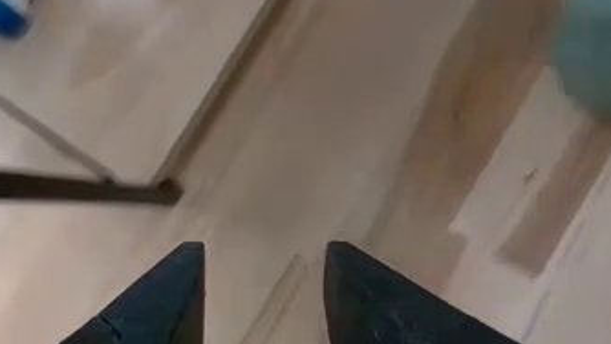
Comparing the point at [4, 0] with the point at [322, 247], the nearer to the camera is the point at [4, 0].
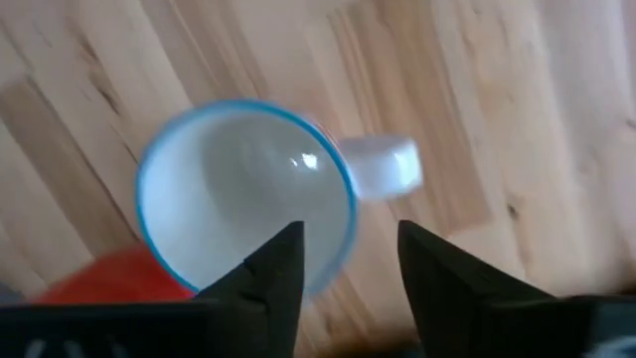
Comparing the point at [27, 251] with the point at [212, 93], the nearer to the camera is the point at [212, 93].
